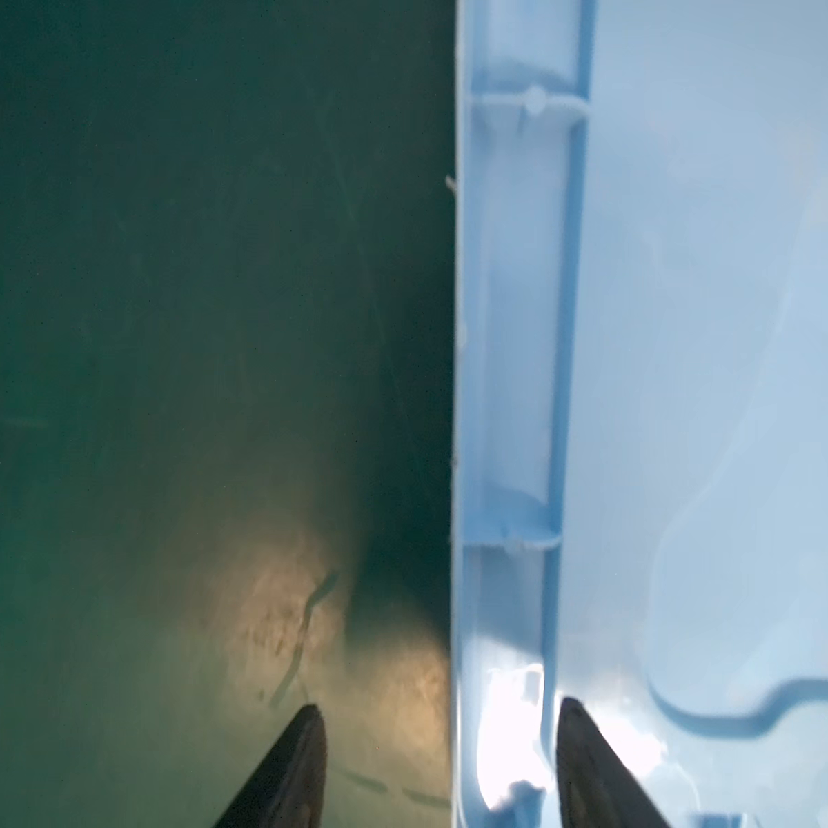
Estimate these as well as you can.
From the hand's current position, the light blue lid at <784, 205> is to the right.
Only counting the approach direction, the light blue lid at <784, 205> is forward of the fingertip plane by 35 mm.
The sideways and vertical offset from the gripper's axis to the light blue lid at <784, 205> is 66 mm right and 88 mm up.
